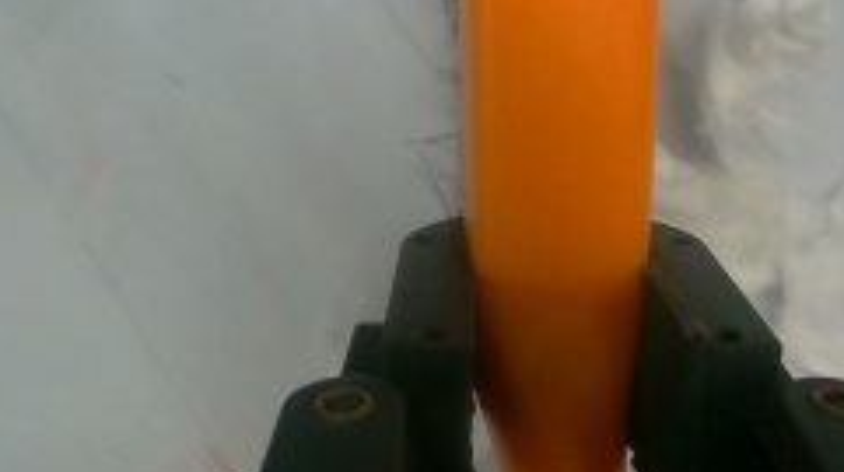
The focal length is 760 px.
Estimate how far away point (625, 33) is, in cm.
8.3
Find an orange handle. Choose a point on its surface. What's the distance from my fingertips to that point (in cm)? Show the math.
Where the fingertips would meet: at (538, 284), depth ~ 11.2 cm
Orange handle: at (555, 138), depth ~ 8.5 cm
Ahead = object depth - fingertip depth = 8.5 - 11.2 = -2.7 cm
Right of the fingertips ~ 0.0 cm
Down from the fingertips ~ -1.8 cm
Total distance = sqrt(ahead**2 + right**2 + down**2) = sqrt((-2.7)**2 + 0.0**2 + (-1.8)**2) = 3.2 cm
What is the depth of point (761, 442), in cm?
7.5
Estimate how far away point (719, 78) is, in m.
0.153
